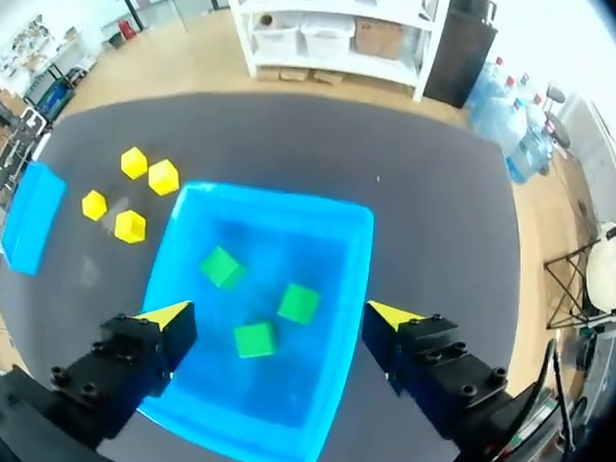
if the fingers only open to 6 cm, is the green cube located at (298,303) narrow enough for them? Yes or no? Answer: yes
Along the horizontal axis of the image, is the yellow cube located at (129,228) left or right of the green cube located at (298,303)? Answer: left
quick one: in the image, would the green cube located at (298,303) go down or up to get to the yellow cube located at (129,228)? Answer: up
